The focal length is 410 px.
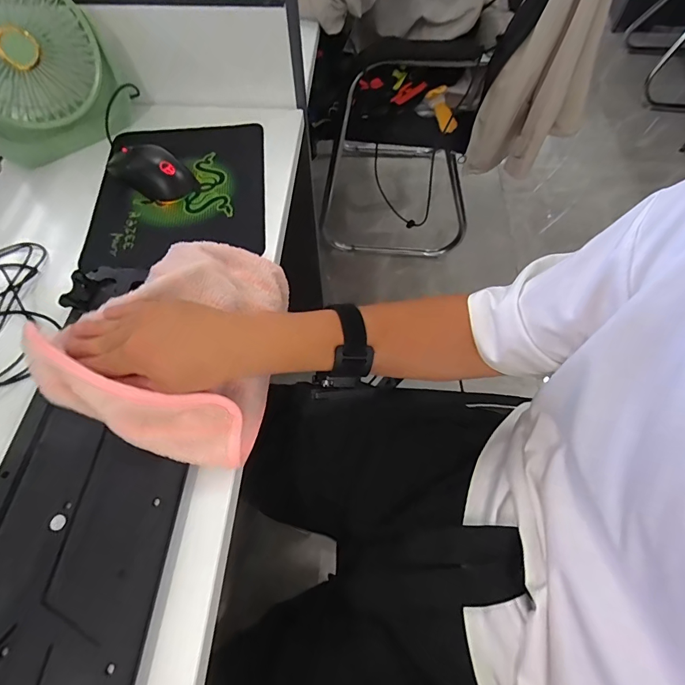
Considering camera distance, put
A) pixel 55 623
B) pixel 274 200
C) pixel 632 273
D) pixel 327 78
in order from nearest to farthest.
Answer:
pixel 632 273 < pixel 55 623 < pixel 274 200 < pixel 327 78

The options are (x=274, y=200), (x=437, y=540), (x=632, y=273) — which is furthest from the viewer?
(x=274, y=200)

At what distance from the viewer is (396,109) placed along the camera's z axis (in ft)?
3.431

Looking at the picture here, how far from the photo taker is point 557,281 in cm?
31.6

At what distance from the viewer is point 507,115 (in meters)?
0.979

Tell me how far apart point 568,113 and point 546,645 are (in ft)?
4.144

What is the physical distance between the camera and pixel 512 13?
92.9cm

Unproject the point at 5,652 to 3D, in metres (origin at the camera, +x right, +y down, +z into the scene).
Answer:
(-0.220, 0.201, 0.280)

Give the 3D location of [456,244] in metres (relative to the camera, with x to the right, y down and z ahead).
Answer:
(0.400, -0.351, 1.420)

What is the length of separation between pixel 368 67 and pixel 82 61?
64.7 cm

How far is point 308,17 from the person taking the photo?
2.337 ft

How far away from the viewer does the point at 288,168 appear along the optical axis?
21.44 inches

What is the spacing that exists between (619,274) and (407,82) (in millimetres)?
951

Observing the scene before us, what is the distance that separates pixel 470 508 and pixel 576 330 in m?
0.211

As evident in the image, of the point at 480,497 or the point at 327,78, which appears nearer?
the point at 480,497

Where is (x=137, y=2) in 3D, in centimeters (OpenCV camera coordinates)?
(-26.1, -43.5, 49.4)

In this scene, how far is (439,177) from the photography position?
5.840 feet

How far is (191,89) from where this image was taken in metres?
0.578

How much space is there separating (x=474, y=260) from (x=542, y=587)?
128.6 centimetres

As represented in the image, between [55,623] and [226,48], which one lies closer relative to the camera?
[55,623]

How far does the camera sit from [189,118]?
0.605 m

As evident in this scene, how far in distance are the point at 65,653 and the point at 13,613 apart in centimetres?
4.8

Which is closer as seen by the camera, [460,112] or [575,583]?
[575,583]
